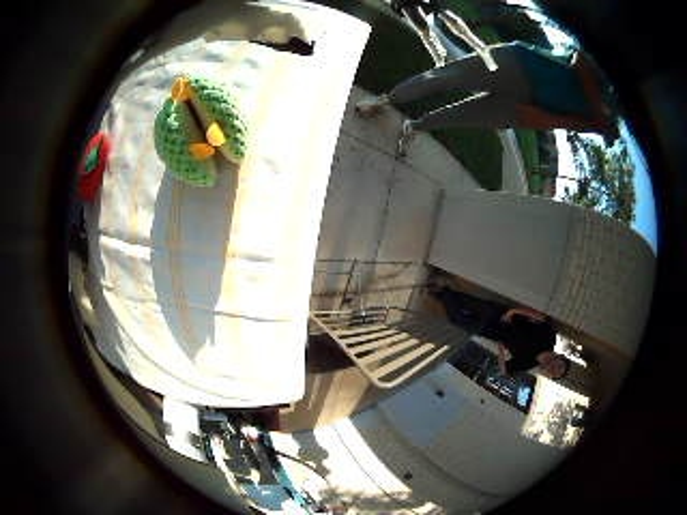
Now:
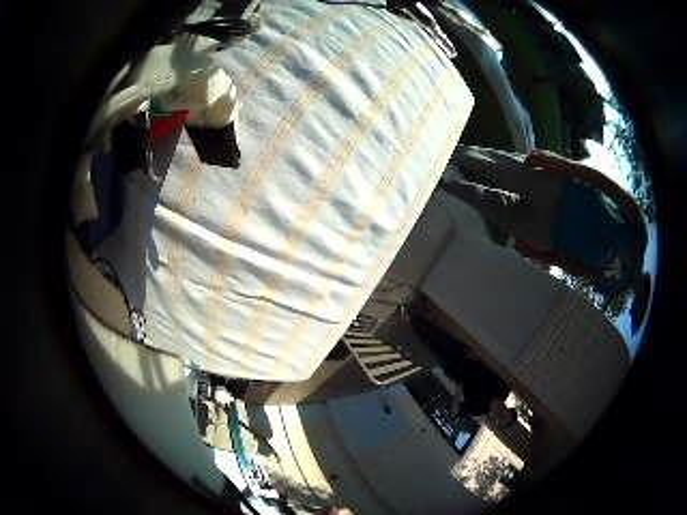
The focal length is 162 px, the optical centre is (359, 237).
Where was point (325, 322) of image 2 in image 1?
[266, 322]
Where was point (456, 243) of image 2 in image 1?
[447, 204]
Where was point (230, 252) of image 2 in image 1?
[135, 255]
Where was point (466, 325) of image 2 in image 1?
[488, 282]
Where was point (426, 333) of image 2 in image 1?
[451, 305]
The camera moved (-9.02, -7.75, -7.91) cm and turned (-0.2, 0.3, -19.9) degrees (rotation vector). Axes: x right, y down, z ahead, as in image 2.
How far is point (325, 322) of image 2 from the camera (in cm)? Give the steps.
Same point in image 1: (266, 322)
Lens distortion: too large to triangulate
Estimated depth ≈ 24.3 cm
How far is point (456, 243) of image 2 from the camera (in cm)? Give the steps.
Same point in image 1: (447, 204)
Lens distortion: too large to triangulate
Estimated depth ≈ 159.5 cm
